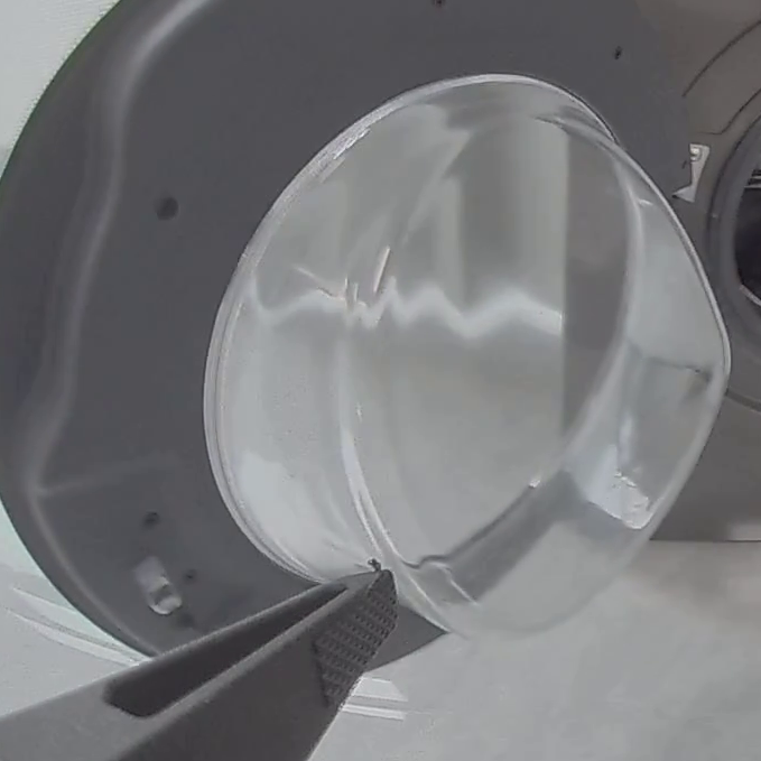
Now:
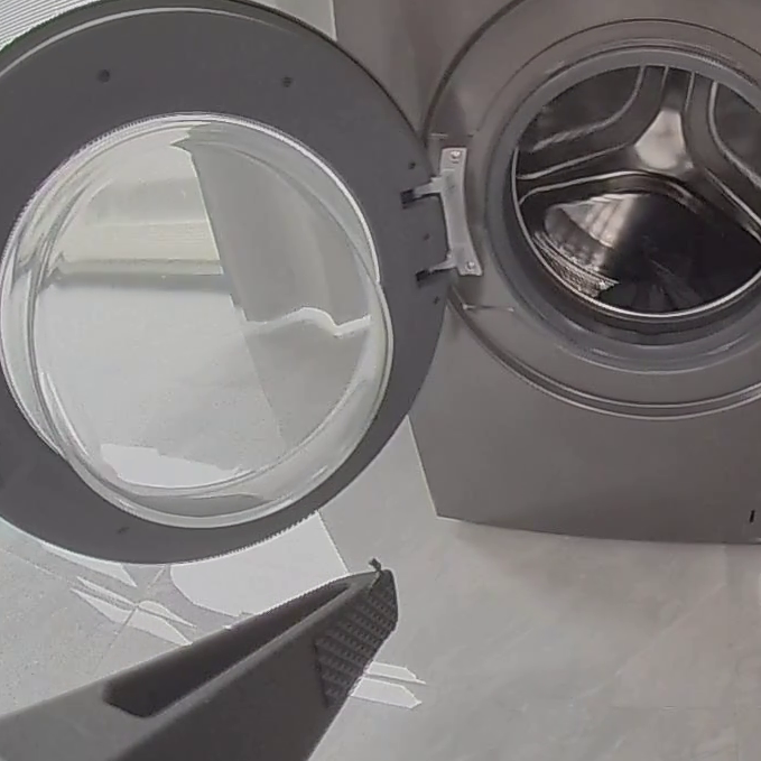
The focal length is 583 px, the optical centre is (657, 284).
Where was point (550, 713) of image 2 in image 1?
[739, 724]
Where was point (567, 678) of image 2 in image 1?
[744, 687]
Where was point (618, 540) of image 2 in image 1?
[746, 542]
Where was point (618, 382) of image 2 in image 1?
out of view
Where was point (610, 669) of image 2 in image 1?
out of view
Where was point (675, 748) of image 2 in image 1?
out of view
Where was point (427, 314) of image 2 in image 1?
hidden
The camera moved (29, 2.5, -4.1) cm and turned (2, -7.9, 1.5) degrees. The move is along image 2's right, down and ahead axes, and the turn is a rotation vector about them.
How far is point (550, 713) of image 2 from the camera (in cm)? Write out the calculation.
Match in image 1: (739, 724)
Lens distortion: too large to triangulate
Depth: about 54.2 cm
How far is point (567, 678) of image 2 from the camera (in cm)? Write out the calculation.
Match in image 1: (744, 687)
Lens distortion: too large to triangulate
Depth: about 58.0 cm
